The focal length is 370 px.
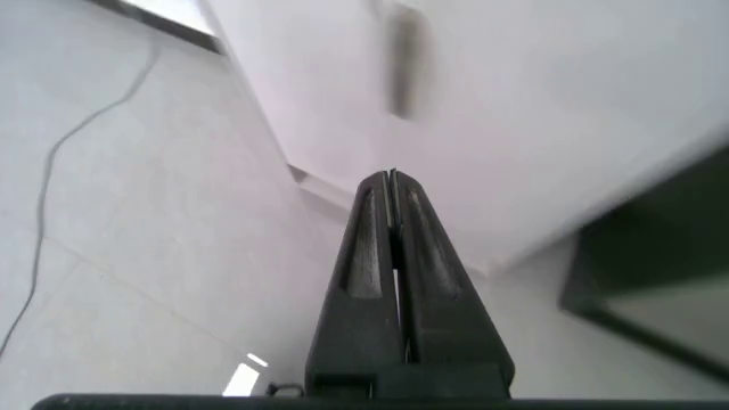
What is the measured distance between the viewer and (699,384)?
0.852 m

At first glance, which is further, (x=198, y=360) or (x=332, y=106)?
(x=198, y=360)

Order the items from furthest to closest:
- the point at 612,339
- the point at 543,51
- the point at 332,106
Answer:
the point at 612,339 > the point at 332,106 > the point at 543,51

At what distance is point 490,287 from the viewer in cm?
94.1

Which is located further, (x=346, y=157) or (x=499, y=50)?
(x=346, y=157)

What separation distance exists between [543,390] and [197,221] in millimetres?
974

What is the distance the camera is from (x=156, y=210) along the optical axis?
1.046 metres

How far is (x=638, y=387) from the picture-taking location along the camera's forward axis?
856 millimetres

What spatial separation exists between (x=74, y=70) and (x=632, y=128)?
152.7 cm

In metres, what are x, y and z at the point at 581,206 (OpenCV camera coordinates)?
(0.272, 0.004, 0.463)

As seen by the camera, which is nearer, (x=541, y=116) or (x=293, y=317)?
(x=541, y=116)

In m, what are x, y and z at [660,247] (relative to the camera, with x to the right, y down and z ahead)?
(0.499, 0.074, 0.623)

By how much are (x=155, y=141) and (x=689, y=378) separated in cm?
152.2

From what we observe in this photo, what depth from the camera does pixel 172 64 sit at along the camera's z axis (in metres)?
1.203

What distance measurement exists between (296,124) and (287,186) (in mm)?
398

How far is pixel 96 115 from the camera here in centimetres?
115.6

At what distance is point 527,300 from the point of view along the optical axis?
92.9cm

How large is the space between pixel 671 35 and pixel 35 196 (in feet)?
4.680

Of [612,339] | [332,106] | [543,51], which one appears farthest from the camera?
[612,339]

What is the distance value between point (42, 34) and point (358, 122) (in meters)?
1.374

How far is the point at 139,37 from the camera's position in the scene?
1.245 metres

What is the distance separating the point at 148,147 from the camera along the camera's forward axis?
3.641 ft

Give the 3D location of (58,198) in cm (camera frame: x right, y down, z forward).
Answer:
(-87.9, -1.4, 107.1)
